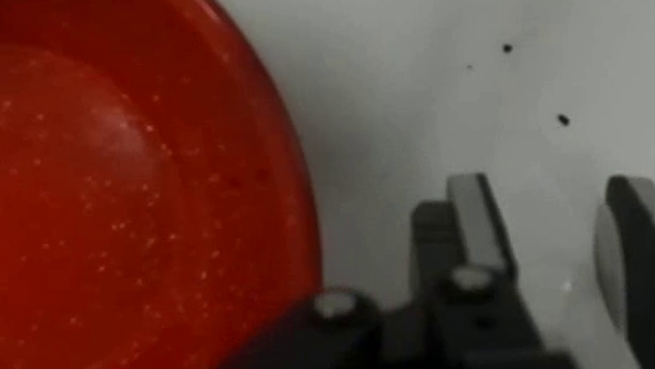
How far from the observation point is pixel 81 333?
0.245 metres

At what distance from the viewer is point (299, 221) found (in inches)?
7.08

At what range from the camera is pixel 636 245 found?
14.4cm

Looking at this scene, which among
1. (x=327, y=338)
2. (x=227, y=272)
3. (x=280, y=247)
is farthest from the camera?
(x=227, y=272)

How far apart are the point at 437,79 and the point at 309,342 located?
0.130 m

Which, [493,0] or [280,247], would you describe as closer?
[280,247]

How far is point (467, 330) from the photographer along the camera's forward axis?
0.387 ft

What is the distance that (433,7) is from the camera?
9.04 inches

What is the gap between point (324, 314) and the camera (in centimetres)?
12.0

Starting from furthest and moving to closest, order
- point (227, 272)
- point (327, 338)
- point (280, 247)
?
point (227, 272)
point (280, 247)
point (327, 338)

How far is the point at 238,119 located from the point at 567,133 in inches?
3.60

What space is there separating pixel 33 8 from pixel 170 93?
0.038 meters

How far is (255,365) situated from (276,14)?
137 mm

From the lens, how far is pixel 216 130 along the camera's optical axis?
8.06 inches

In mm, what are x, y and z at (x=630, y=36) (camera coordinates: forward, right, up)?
(228, 75, 37)

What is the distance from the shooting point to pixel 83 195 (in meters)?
0.240

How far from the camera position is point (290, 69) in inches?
9.25

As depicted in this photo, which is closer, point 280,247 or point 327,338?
point 327,338

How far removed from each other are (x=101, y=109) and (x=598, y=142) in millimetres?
125

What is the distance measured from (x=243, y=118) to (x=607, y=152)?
10.1cm

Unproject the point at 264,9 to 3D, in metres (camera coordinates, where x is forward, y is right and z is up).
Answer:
(0.233, -0.015, 0.044)

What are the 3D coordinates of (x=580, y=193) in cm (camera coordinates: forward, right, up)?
(23.6, 6.4, -0.2)
